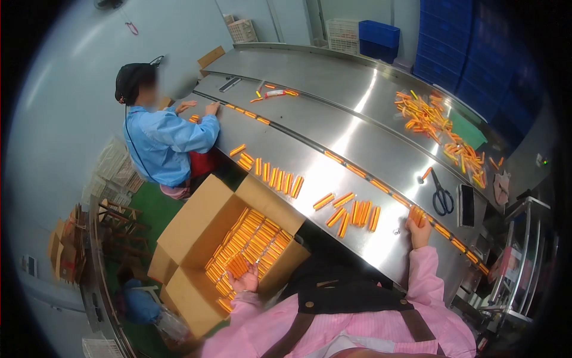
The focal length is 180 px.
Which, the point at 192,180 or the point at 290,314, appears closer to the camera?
the point at 290,314

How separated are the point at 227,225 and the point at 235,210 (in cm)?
8.3

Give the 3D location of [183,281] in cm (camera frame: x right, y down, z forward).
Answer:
(-42.8, 39.0, 61.8)

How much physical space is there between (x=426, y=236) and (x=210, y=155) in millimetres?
1115

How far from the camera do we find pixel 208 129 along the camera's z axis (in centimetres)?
74.9

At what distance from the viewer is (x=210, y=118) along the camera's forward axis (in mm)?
860

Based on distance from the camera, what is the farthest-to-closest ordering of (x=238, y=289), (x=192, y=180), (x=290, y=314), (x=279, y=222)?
(x=192, y=180)
(x=279, y=222)
(x=238, y=289)
(x=290, y=314)

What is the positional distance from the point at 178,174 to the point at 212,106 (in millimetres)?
448

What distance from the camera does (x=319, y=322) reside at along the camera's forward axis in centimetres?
23.7

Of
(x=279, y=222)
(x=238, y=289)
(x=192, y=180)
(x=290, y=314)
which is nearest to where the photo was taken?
(x=290, y=314)

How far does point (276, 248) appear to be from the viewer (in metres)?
0.77

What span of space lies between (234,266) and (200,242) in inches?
10.57

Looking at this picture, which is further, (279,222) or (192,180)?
(192,180)

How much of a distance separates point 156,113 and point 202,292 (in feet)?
2.56

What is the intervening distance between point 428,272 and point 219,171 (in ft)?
3.68

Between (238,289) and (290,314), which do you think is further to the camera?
(238,289)

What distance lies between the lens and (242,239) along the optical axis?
83.6cm

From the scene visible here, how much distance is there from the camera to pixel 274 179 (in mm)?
674

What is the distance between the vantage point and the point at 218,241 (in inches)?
33.15

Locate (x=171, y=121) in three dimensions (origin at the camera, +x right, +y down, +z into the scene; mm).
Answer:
(-498, -298, 648)

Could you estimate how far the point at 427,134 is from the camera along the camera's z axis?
1.864ft

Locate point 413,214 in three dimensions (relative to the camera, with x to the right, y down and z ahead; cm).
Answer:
(38.6, 7.7, 45.1)

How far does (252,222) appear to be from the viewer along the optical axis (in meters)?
0.85
